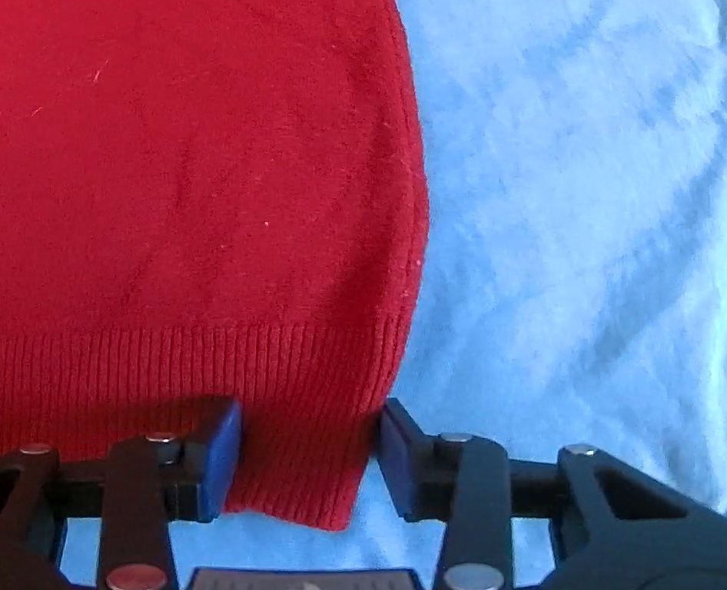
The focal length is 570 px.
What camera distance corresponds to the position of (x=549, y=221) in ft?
0.521

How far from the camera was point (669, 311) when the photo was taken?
154 millimetres

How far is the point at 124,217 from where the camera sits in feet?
0.448

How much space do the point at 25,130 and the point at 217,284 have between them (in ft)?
0.256

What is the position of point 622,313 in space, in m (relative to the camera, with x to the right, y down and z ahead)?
(0.075, 0.005, 0.154)

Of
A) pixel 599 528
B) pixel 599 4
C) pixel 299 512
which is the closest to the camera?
pixel 599 528

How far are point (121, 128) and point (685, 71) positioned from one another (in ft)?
0.636

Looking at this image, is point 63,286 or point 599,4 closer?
point 63,286

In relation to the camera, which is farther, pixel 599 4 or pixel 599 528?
pixel 599 4

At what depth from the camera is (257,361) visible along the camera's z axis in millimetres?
130

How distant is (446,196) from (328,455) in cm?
7.9

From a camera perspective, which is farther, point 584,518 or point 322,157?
point 322,157

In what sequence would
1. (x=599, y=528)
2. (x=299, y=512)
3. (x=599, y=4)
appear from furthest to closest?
(x=599, y=4)
(x=299, y=512)
(x=599, y=528)

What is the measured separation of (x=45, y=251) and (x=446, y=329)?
0.109 meters

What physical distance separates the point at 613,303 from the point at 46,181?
163 millimetres

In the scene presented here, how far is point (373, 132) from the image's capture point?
0.146 meters

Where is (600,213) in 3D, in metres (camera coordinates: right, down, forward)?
(0.071, -0.024, 0.160)

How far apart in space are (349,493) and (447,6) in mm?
158

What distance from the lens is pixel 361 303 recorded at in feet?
0.438

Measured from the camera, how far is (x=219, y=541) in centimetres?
13.3

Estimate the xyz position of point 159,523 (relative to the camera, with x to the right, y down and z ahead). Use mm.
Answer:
(-26, 30, 67)

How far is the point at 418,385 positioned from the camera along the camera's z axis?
0.149 m

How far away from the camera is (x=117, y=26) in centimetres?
15.2
